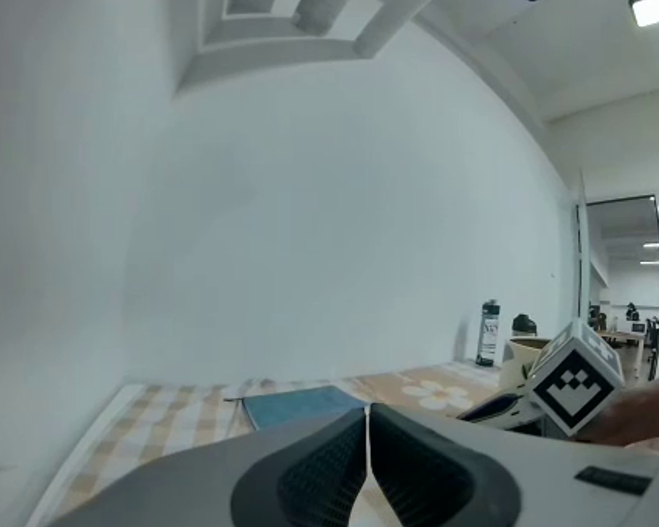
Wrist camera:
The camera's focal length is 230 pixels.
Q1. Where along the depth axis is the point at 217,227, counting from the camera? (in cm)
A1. 53.0 cm

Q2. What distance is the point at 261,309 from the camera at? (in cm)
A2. 55.3 cm

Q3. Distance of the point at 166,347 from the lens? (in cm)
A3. 46.3 cm

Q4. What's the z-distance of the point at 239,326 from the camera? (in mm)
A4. 531 mm

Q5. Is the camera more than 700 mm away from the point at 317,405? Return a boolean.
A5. false

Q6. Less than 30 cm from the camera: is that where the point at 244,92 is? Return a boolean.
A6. false

